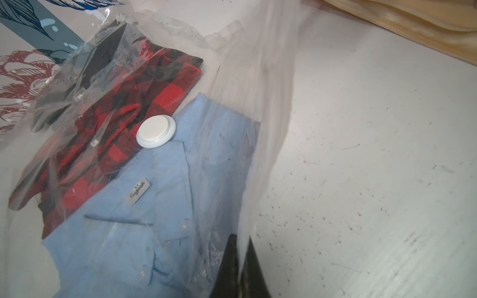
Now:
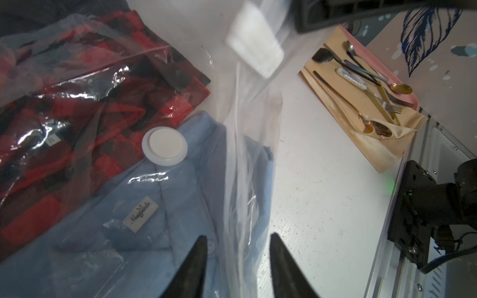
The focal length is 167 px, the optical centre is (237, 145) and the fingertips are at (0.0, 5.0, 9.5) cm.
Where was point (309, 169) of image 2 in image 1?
[330, 131]
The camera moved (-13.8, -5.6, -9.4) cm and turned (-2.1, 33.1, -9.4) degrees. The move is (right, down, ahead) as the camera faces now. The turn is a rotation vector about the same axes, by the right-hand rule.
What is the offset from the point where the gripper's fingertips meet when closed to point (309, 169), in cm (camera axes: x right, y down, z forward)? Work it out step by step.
Same point in image 1: (330, 131)
Lens distortion: small
Without the rotation = (330, 131) rotated by (2.1, -33.1, 9.4) degrees = (227, 133)
Disparity in x = 227 − 309 = -82 px
Pixels from centre = 227 − 237 = -10 px
Depth = (focal length × move right − pixels from centre × move ahead) / disparity = (167 × (-13.8) − (-10) × (-9.4)) / (-82) = (-2304.6 − 94) / (-82) = -2398.6 / (-82) = 29.3 cm
Right of the camera ≈ 12.6 cm
Down from the camera ≈ 3.9 cm
From the fingertips = (right, down, depth) − fingertips = (12.6, 3.9, 29.3) − (0.0, 5.0, 9.5) = (12.6, -1.1, 19.8) cm
Would the fingertips close on that exact spot? no
